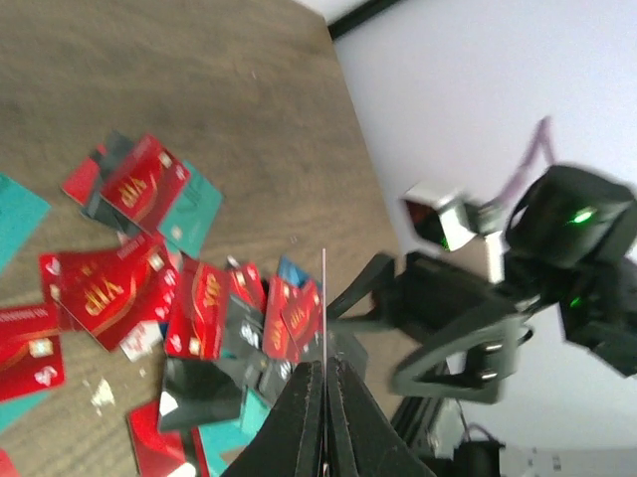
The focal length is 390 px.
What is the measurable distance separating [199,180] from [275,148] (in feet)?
0.499

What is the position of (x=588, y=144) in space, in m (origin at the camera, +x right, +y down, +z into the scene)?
(0.449, -0.164, 0.650)

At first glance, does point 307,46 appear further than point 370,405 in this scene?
Yes

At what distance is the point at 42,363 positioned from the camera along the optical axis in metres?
0.242

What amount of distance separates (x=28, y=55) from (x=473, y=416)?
3.105 feet

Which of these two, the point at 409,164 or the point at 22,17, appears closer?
the point at 22,17

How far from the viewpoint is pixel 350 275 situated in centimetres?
60.0

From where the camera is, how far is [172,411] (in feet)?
1.002

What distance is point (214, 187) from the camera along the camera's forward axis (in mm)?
406

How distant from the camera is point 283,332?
424mm

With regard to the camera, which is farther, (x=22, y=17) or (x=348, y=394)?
(x=22, y=17)

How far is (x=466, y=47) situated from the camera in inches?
27.95

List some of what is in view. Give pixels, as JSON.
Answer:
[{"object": "thin card", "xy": [323, 307]}]

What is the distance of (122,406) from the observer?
0.277 metres

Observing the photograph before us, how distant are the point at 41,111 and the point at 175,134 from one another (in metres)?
0.117

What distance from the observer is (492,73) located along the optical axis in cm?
69.9

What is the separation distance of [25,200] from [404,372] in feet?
0.879

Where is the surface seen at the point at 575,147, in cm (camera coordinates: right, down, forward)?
(43.4, -16.2, 66.1)
